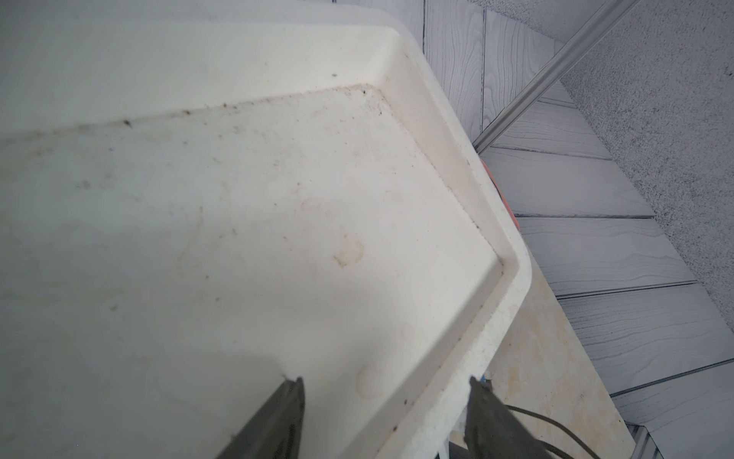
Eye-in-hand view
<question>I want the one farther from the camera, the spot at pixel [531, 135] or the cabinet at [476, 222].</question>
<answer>the spot at pixel [531, 135]</answer>
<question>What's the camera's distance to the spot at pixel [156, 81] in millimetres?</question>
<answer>around 99 mm</answer>
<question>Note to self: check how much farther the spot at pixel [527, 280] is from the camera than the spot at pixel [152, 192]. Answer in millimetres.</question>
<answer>around 74 mm</answer>
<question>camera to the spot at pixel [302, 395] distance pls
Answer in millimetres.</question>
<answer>around 92 mm</answer>
